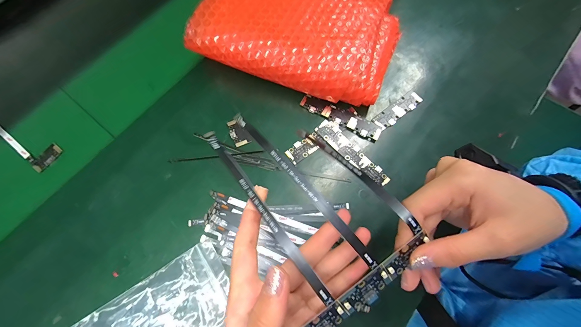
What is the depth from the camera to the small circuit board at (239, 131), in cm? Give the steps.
Opposite edges: (231, 120), (245, 145)
Real span across the line of sight ≈ 3.6 cm
Span in the image = √((245 − 231)² + (145 − 120)²) = 29 px
Focal length ≈ 260 px
Depth = focal length × real span ÷ span in the image = 260 × 3.6 ÷ 29 = 32.3 cm
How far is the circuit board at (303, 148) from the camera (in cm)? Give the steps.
Opposite edges: (287, 156), (316, 134)
Real span across the line of sight ≈ 4.6 cm
Span in the image = √((316 − 287)² + (156 − 134)²) = 36 px
Depth = focal length × real span ÷ span in the image = 260 × 4.6 ÷ 36 = 33.2 cm
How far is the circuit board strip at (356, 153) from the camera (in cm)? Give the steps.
Opposite edges: (318, 125), (390, 181)
Real span across the line of sight ≈ 11.2 cm
Span in the image = √((390 − 318)² + (181 − 125)²) = 91 px
Depth = focal length × real span ÷ span in the image = 260 × 11.2 ÷ 91 = 32.0 cm
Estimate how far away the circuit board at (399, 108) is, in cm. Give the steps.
Opposite edges: (377, 125), (418, 94)
Real span across the line of sight ≈ 6.7 cm
Span in the image = √((418 − 377)² + (125 − 94)²) = 51 px
Depth = focal length × real span ÷ span in the image = 260 × 6.7 ÷ 51 = 34.2 cm
